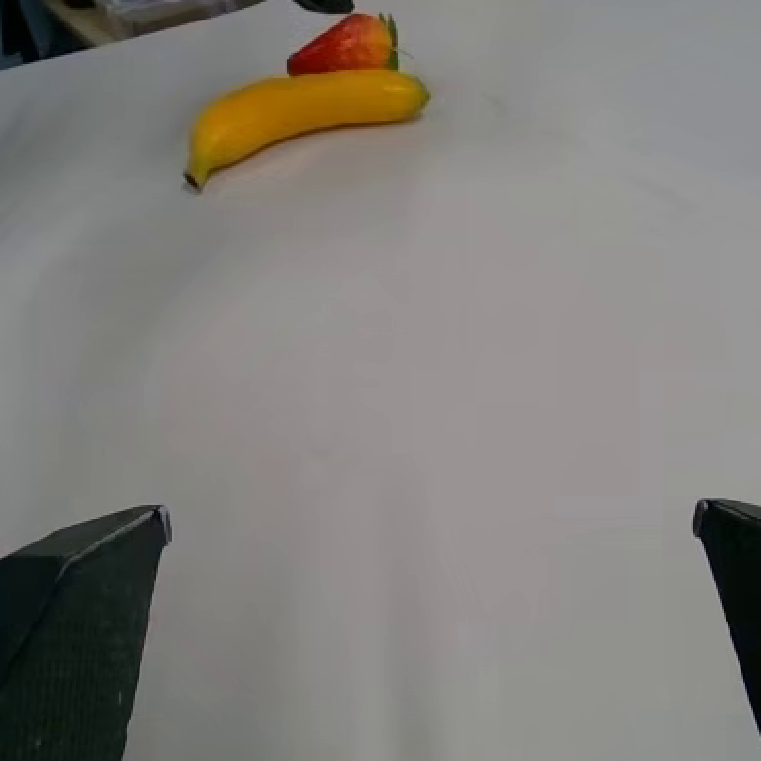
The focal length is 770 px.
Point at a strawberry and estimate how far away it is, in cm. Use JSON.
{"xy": [360, 43], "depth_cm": 49.3}
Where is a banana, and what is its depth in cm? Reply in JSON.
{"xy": [272, 112], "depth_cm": 46.5}
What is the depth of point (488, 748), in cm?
22.6
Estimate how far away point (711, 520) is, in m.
0.099
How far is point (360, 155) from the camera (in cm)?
49.7
